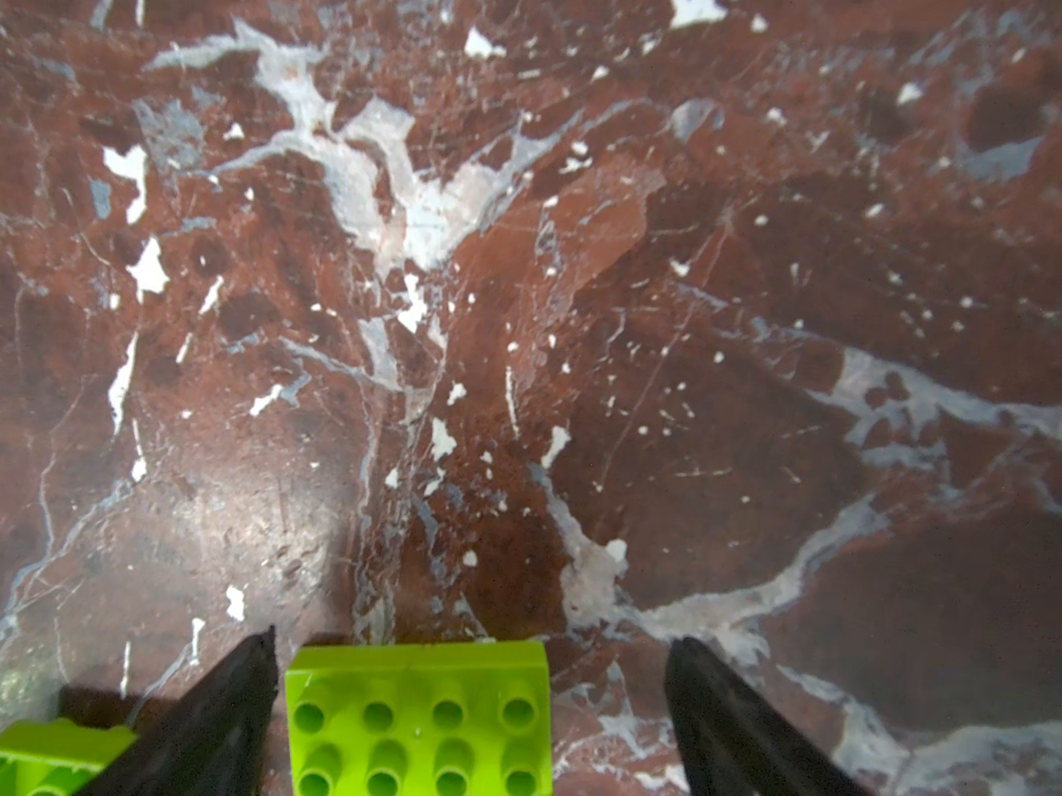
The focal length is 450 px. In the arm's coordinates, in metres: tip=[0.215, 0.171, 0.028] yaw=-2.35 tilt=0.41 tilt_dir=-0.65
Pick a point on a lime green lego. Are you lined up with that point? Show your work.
Lime green lego: pixel (403, 720)
Where the gripper would land: (464, 606)
Offset right in the image ≈ -0.014 m
Offset up in the image ≈ -0.021 m
Image right, in the arm's axes = (cos(yaw), sin(yaw)) = (cos(-2.35), sin(-2.35)) = (-0.703, -0.711)
Image up, in the arm's axes = (-sin(yaw), cos(yaw)) = (0.711, -0.703)
Move = offset right × image right + offset up × image up = -0.014 × (-0.703, -0.711) + (-0.021) × (0.711, -0.703) = (-0.005, 0.025) m
Goal = tip + move = (0.215, 0.171) + (-0.005, 0.025) = (0.210, 0.196) m
Distance to move = √((-0.005)² + 0.025²) = 0.025 m
Lined up (within 0.02 m)? 0.025 ≥ 0.02, so no
